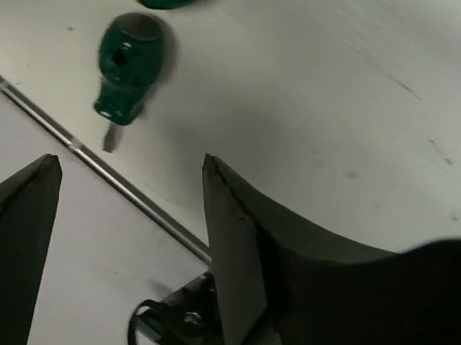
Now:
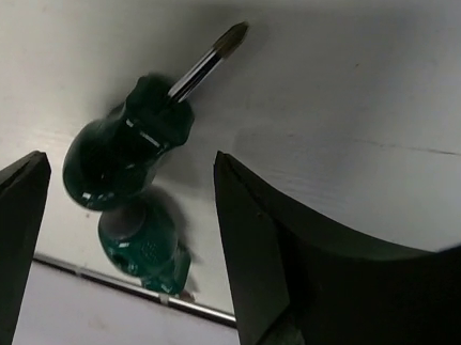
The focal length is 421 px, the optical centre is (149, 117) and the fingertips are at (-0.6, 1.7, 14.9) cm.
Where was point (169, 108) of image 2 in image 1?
out of view
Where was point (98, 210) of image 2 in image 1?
[137, 2]
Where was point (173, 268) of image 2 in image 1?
[136, 101]
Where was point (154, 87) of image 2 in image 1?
out of view
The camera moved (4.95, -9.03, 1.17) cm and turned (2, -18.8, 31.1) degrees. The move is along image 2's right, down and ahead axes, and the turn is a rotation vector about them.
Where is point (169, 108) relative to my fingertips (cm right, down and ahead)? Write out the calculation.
Same point in image 1: out of view, so can't triangulate
Estimated depth ~ 14.3 cm
Right of the camera = (x - centre x) * depth / focal length = (169 - 149) * 14.3 / 421 = 0.7 cm
Down from the camera = (y - centre y) * depth / focal length = (108 - 117) * 14.3 / 421 = -0.3 cm
From the fingertips = (right, down, depth) - fingertips = (0.7, -0.3, 14.3) - (-0.6, 1.7, 14.9) = (1.3, -2.0, -0.6) cm
Between the fingers? maybe
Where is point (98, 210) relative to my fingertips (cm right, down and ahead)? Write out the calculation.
Same point in image 1: (137, 2)
Lens distortion: small
With the camera's turn undone = (137, 2) rotated by (-2, 18.8, -31.1) degrees = (215, 1)
Disparity in y = 1 - 210 = -209 px
Pixels from centre = 1 - 117 = -116 px
Depth = (focal length * move down - pixels from centre * move ahead) / disparity = (421 * (-9.03) - (-116) * 1.17) / (-209) = (-3801.63 - (-135.72)) / (-209) = -3665.91 / (-209) = 17.5 cm
Right of the camera = (x - centre x) * depth / focal length = (98 - 149) * 17.5 / 421 = -2.1 cm
Down from the camera = (y - centre y) * depth / focal length = (210 - 117) * 17.5 / 421 = 3.9 cm
From the fingertips = (right, down, depth) - fingertips = (-2.1, 3.9, 17.5) - (-0.6, 1.7, 14.9) = (-1.5, 2.2, 2.6) cm
Between the fingers? no
